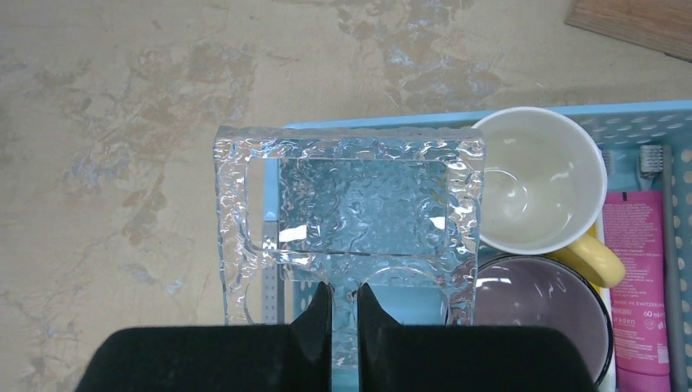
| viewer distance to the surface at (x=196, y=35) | 35.5 centimeters |
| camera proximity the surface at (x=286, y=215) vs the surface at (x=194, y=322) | the surface at (x=286, y=215) |
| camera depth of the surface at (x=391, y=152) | 12.8 centimeters |
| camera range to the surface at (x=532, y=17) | 30.2 centimeters |
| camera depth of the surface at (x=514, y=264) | 20.0 centimeters |
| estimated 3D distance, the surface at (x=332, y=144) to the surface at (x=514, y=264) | 13.4 centimeters |
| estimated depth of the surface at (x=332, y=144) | 13.0 centimeters |
